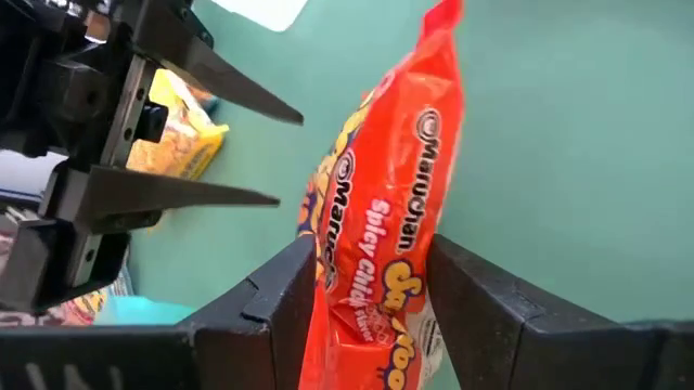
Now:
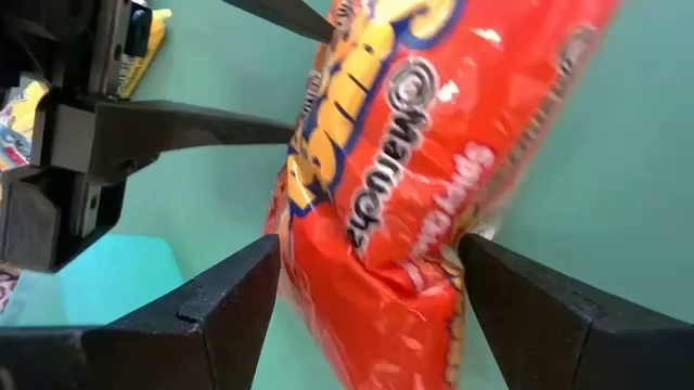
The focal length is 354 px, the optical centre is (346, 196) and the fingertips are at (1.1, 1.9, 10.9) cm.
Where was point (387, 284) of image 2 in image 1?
[342, 326]
